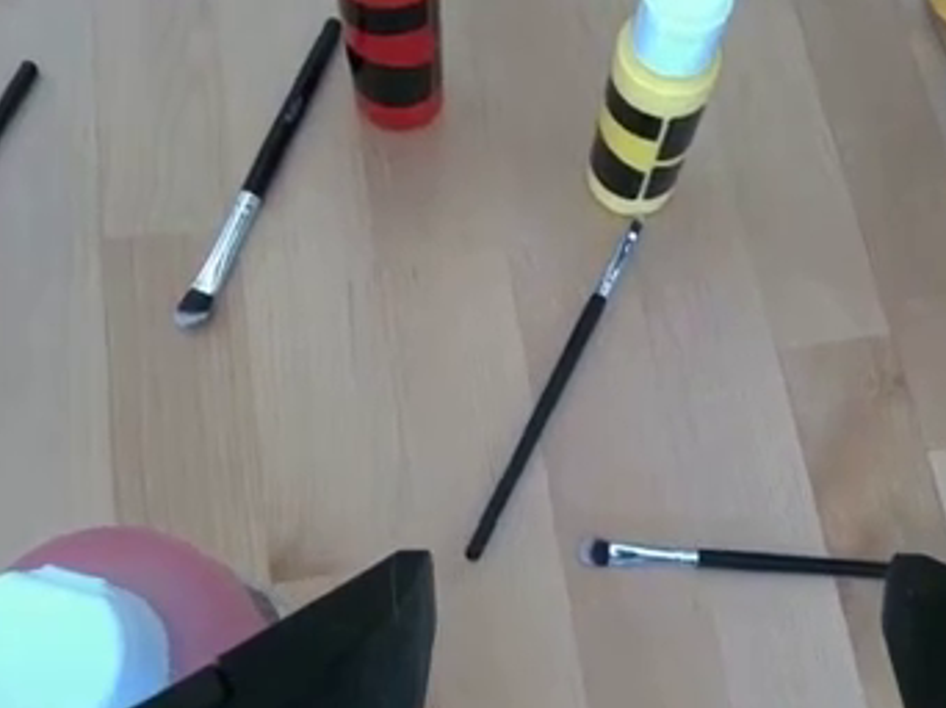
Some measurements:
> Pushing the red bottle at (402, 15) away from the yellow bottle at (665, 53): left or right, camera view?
left
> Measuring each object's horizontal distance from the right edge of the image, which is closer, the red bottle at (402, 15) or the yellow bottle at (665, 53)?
the yellow bottle
